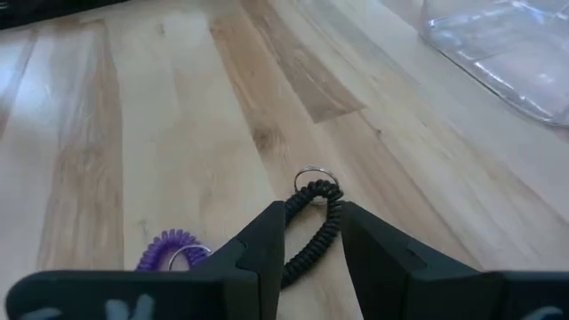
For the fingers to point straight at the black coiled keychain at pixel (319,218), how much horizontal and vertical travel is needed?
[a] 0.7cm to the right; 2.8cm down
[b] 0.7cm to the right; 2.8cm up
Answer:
a
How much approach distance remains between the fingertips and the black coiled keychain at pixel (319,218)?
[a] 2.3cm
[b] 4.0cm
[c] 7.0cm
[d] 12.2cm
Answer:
b
